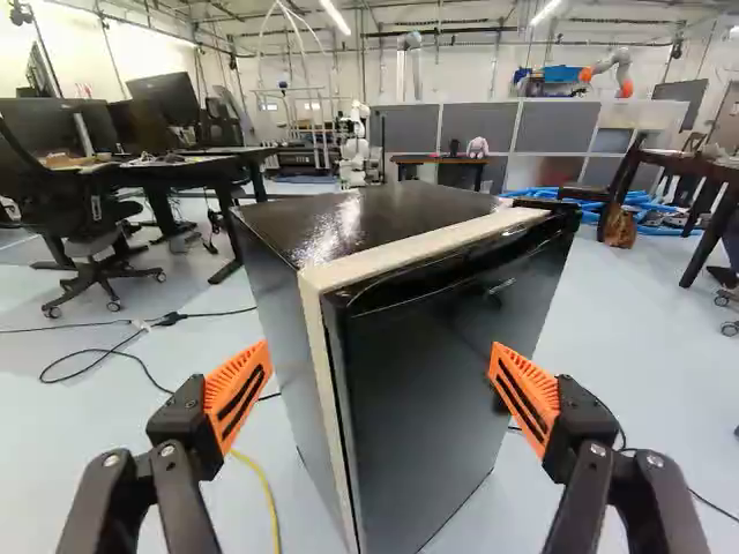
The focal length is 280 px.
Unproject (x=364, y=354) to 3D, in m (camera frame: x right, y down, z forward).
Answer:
(-0.015, 0.060, 0.251)

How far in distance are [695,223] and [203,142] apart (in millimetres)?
4780

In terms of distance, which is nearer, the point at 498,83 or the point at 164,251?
the point at 164,251

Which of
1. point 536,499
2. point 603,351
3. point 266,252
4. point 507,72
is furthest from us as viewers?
point 507,72

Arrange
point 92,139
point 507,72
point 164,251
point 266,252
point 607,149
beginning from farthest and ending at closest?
point 507,72 → point 607,149 → point 164,251 → point 92,139 → point 266,252

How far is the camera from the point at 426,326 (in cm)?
29.1

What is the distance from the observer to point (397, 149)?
323.1 cm

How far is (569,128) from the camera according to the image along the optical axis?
3032 mm

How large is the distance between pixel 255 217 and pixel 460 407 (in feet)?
1.45

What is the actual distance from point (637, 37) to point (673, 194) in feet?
15.75

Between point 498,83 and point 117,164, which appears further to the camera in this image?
point 498,83

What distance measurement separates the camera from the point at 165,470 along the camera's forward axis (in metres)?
0.10

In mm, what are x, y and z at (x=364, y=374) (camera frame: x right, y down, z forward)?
(-16, 81, 262)

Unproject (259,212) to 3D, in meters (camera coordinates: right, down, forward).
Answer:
(-0.201, -0.126, 0.451)

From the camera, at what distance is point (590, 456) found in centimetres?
10.0

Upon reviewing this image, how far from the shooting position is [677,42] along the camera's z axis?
5.21 meters

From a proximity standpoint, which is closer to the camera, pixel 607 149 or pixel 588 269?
pixel 588 269

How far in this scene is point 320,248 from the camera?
0.31 meters

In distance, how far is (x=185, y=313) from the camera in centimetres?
158.2

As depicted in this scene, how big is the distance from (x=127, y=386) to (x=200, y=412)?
1447 mm

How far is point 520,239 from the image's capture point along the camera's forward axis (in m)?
0.37

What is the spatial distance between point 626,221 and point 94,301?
4.02 meters

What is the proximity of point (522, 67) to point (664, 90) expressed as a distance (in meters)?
2.99
